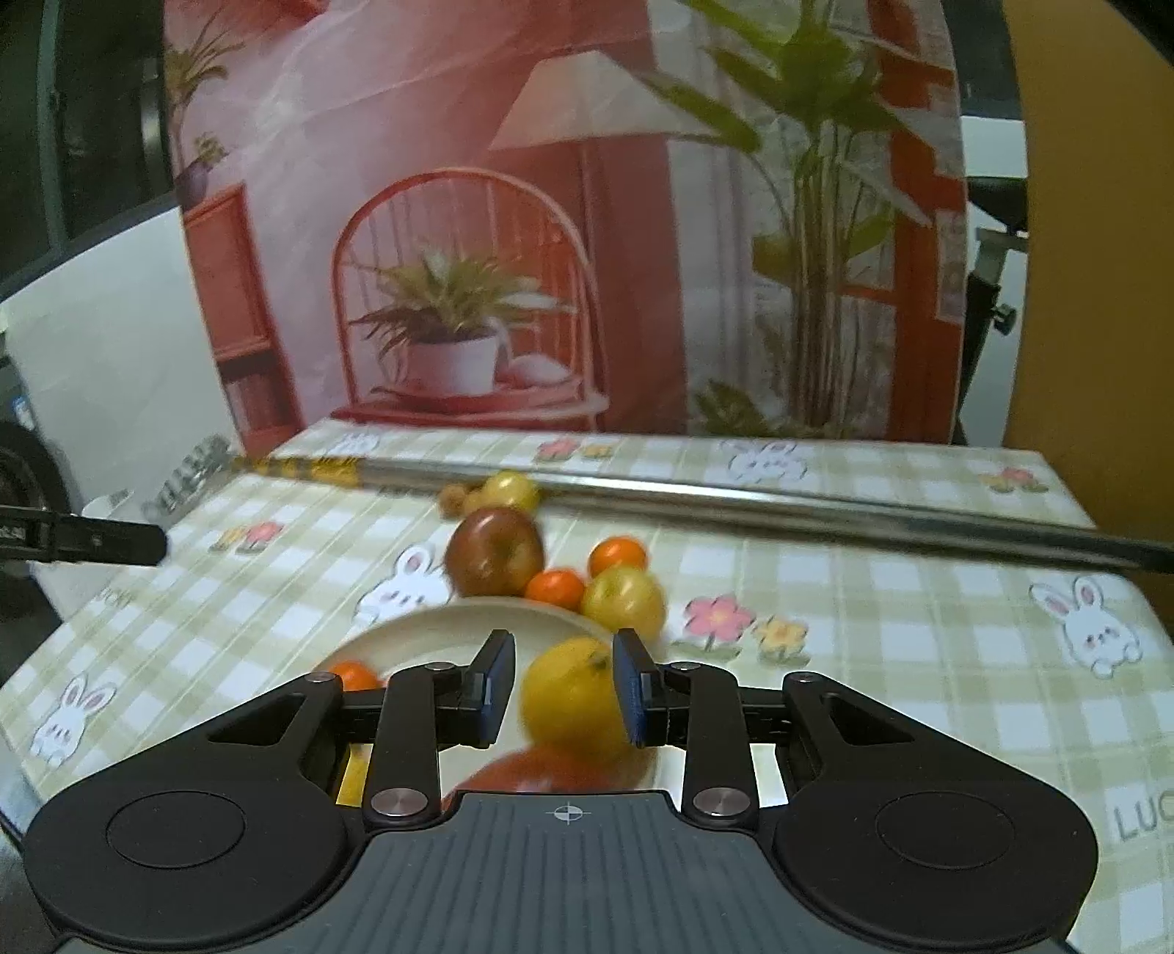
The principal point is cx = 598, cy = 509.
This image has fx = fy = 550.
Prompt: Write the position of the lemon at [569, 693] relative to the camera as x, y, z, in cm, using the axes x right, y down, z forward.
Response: (0.1, 7.2, 21.3)

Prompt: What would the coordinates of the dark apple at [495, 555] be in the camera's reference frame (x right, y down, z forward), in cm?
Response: (-4.2, 2.4, 32.8)

